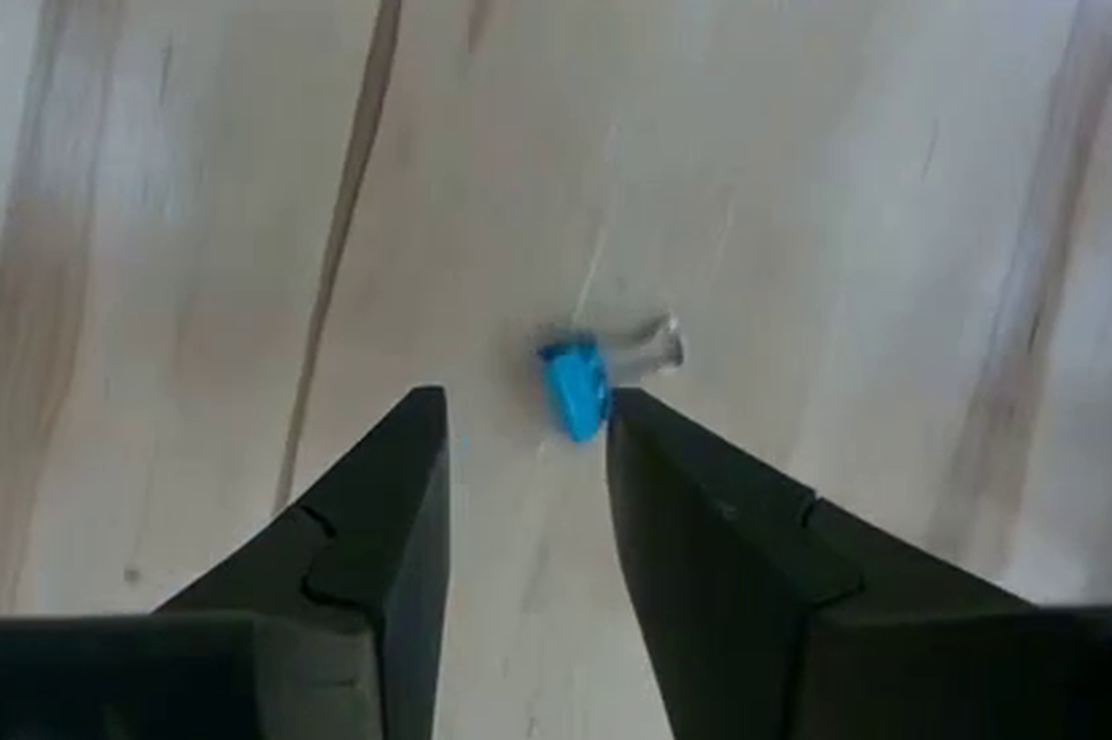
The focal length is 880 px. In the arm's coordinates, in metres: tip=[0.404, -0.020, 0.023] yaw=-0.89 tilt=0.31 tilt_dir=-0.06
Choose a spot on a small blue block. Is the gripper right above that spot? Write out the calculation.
Small blue block: at (580, 386)
Spot straight below the gripper: (494, 367)
Error right in the picture ~ 0.012 m
Error up in the picture ~ -0.002 m
Picture right, in the arm's axes = (cos(yaw), sin(yaw)) = (cos(-0.89), sin(-0.89)) = (0.629, -0.777)
Picture up, in the arm's axes = (-sin(yaw), cos(yaw)) = (0.777, 0.629)
Move = error right * picture right + error up * picture up = 0.012 * (0.629, -0.777) + (-0.002) * (0.777, 0.629) = (0.006, -0.011) m
Goal = tip + move = (0.404, -0.020) + (0.006, -0.011) = (0.410, -0.031) m
Length of the move = sqrt(0.006**2 + (-0.011)**2) = 0.013 m
Lined up (within 0.02 m)? 0.013 < 0.02, so yes
